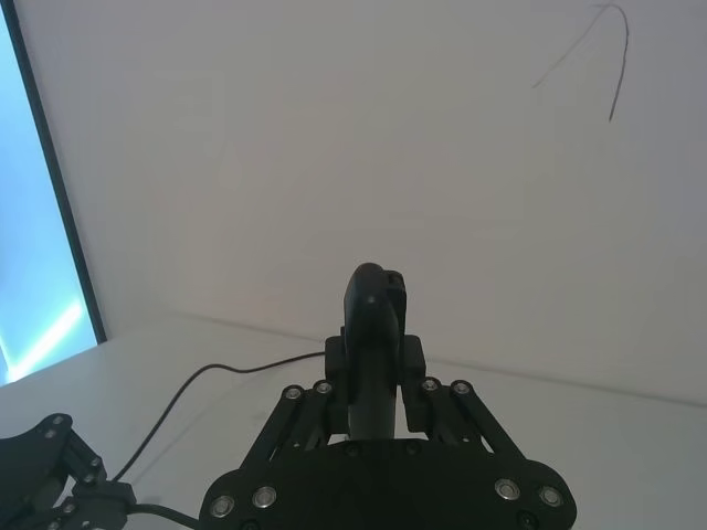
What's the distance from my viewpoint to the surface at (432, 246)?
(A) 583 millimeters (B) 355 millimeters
A
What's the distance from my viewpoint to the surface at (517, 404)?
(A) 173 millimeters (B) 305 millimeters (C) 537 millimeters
C
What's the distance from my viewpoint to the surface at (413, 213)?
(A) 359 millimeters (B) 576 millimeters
B
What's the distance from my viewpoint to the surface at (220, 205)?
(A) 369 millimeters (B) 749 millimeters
B
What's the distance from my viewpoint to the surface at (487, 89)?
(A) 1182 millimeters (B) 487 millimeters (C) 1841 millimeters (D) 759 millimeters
B
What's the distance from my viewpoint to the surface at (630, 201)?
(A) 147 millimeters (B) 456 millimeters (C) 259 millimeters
B
